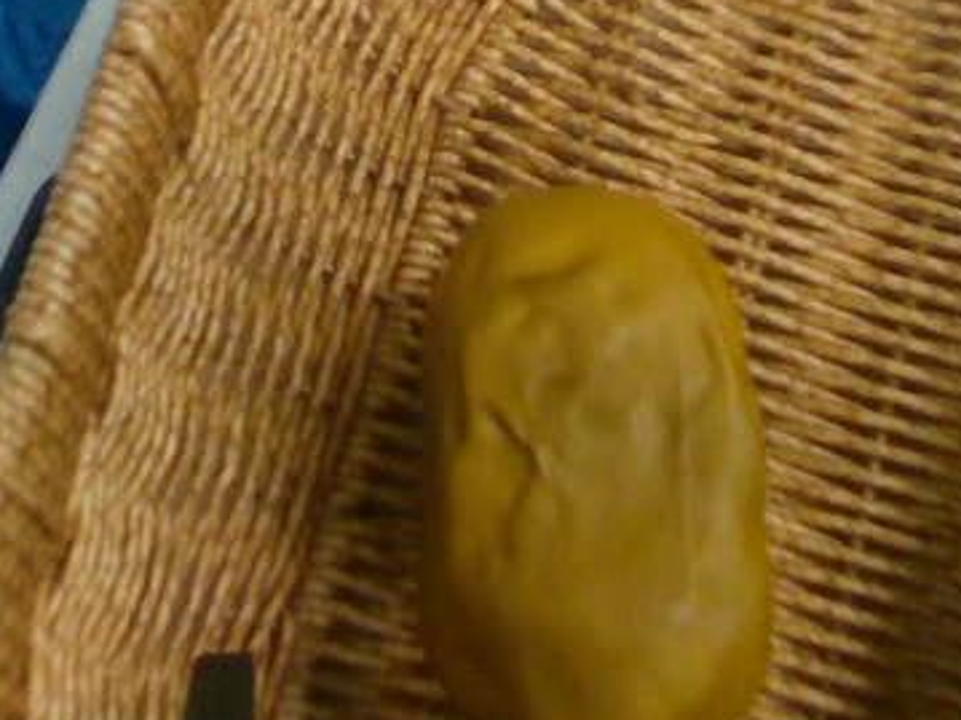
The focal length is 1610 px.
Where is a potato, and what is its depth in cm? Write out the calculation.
Pixel: (595, 483)
Opposite edges: (426, 492), (764, 492)
Size in pixels = 764 - 426 = 338 px
Actual size: about 4.9 cm
Distance = focal length * actual size / size in pixels = 1610 * 4.9 / 338 = 23.3 cm
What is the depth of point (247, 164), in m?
0.28
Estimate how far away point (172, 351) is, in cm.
26.7
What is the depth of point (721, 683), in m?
0.23
